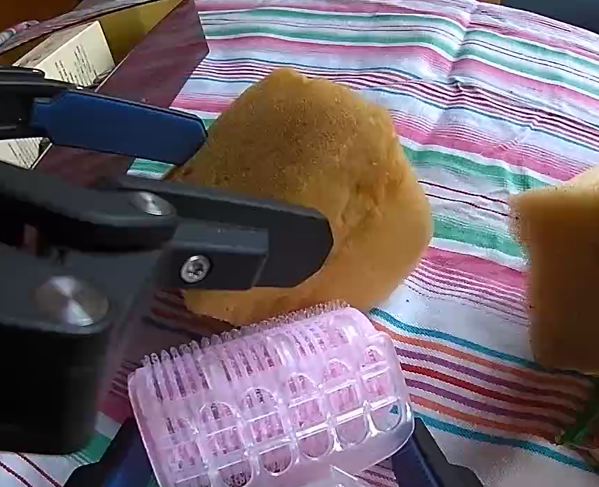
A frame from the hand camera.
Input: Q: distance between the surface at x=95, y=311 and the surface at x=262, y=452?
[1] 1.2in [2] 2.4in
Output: [2]
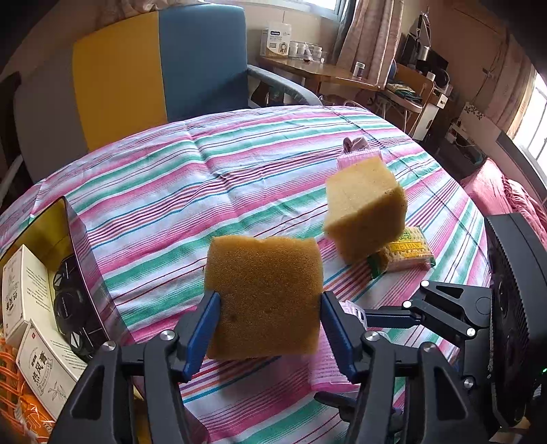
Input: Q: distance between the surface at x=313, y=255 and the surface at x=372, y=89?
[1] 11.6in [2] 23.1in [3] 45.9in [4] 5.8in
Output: [3]
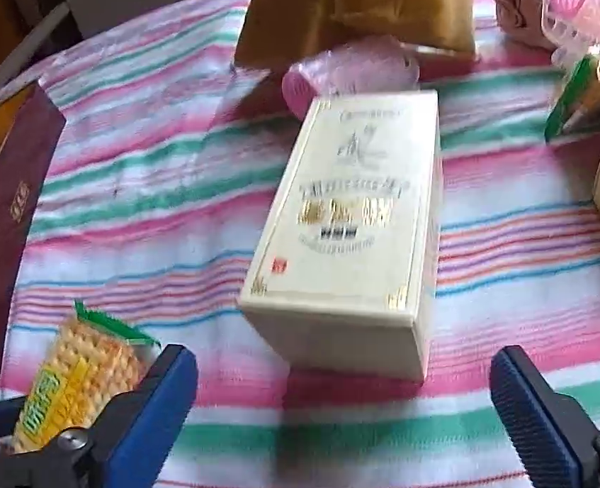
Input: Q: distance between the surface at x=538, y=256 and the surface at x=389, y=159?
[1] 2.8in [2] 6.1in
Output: [1]
